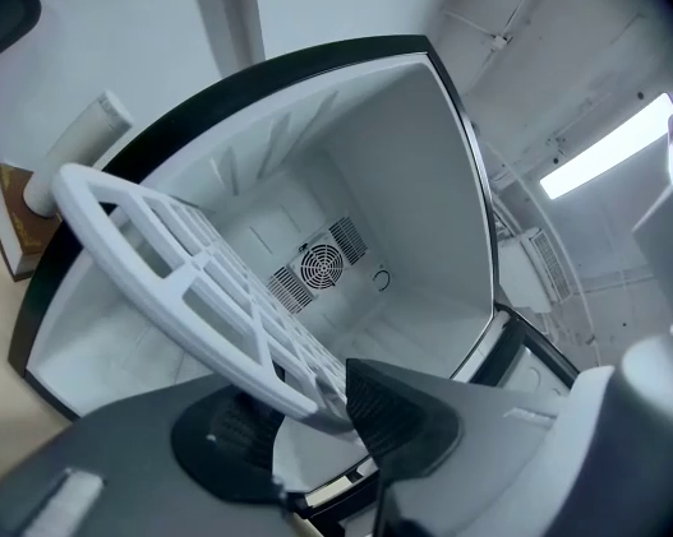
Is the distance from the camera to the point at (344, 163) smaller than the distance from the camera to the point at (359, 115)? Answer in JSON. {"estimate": false}
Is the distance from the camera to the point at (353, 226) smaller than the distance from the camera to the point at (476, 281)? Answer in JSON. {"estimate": false}
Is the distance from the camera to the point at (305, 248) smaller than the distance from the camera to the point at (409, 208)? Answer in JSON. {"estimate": false}
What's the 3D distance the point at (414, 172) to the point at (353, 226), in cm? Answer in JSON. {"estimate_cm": 15}
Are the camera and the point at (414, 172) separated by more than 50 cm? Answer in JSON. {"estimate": false}
